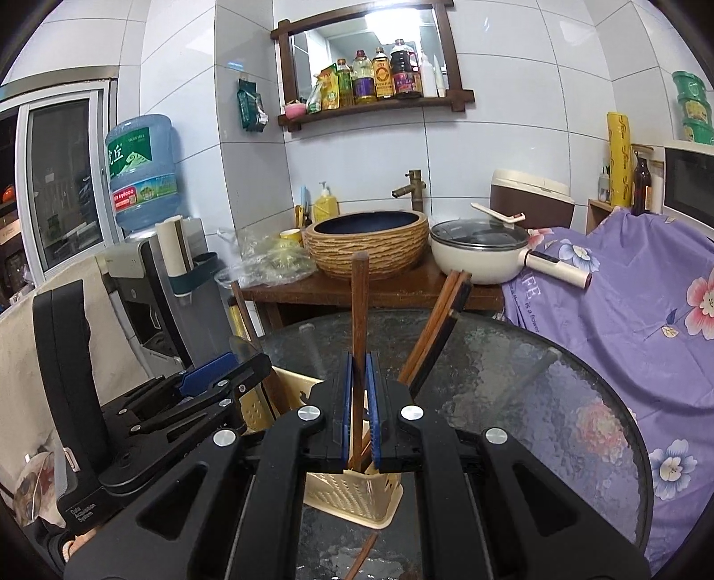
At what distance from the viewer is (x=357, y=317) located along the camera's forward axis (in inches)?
5.20

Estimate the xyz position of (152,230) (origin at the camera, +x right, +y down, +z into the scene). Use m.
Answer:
(-0.646, -0.182, 0.683)

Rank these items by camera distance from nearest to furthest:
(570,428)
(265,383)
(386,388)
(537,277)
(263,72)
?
(386,388) → (265,383) → (570,428) → (537,277) → (263,72)

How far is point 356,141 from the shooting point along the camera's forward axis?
982 mm

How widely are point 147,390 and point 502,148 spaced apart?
45.30 inches

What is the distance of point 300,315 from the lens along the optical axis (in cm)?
95.1

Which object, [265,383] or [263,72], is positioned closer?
[265,383]

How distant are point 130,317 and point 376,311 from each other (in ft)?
3.112

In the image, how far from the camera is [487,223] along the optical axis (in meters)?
0.723

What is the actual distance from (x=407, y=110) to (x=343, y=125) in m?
0.261

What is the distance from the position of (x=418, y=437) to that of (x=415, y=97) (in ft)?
3.282

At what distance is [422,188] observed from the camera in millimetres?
996

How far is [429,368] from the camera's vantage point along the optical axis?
0.176 metres

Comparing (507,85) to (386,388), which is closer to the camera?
(386,388)

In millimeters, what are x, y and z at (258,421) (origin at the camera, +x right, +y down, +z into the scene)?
(-91, 123, 222)

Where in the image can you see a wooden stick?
(358, 312)

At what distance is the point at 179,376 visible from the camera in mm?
166

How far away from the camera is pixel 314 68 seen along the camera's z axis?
0.882 metres
